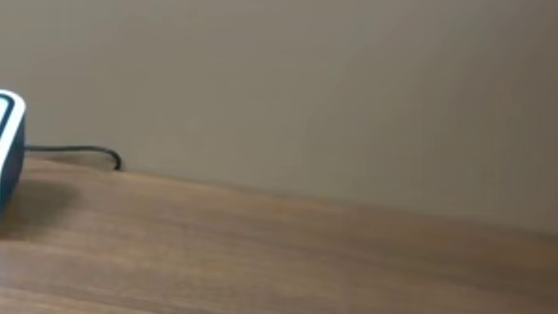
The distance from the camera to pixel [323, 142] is 0.625 metres.
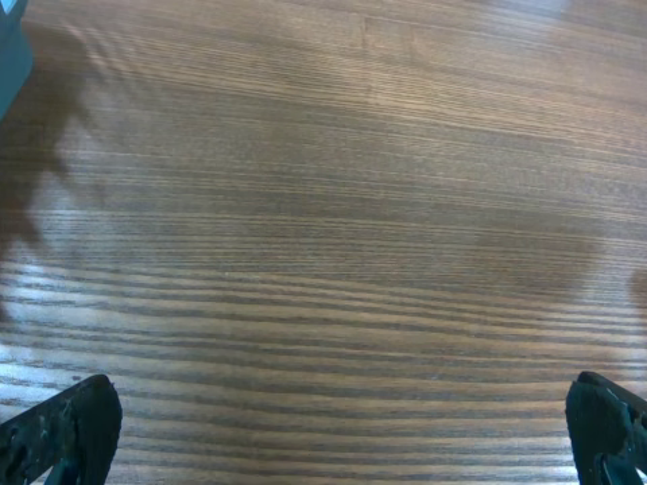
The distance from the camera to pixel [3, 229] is 0.202 metres.
